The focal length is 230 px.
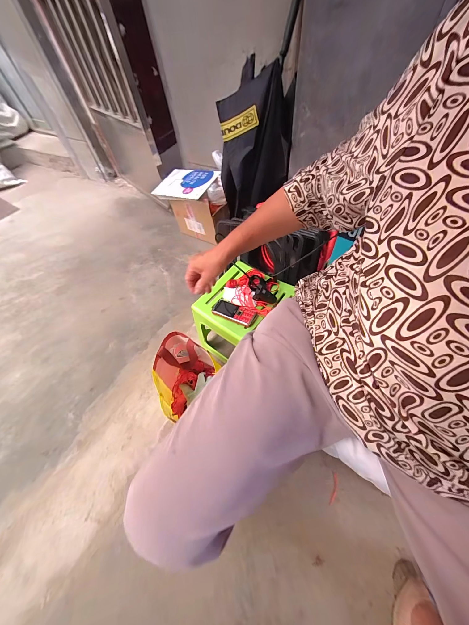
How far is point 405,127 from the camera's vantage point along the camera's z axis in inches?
7.66

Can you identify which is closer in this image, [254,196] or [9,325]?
[254,196]

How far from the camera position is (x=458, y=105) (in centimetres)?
15.6

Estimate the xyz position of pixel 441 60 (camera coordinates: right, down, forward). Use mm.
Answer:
(150, -183, 167)

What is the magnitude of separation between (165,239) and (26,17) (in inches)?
49.06

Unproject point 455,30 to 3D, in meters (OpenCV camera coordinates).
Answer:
(0.148, -0.190, 0.154)

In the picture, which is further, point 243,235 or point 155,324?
point 155,324

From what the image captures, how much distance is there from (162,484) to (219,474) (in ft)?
0.203

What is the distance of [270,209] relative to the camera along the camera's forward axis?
1.380 ft

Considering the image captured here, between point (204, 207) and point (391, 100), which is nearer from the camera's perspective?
point (391, 100)

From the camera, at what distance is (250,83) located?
2.172 feet

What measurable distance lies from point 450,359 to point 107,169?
2149 millimetres

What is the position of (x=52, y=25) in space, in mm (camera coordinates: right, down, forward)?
(-896, -1416, 1132)

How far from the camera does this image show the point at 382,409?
0.235 m

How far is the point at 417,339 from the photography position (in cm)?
17.3

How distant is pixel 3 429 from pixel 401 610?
1.246 meters

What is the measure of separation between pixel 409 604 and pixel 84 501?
2.737 feet

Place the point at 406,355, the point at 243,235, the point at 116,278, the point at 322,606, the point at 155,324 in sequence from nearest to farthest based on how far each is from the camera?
the point at 406,355, the point at 243,235, the point at 322,606, the point at 155,324, the point at 116,278

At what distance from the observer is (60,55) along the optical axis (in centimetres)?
125.3

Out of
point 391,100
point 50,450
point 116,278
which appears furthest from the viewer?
point 116,278

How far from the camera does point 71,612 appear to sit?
55.2cm

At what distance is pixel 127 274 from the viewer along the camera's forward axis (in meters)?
1.231

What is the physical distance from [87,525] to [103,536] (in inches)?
2.52
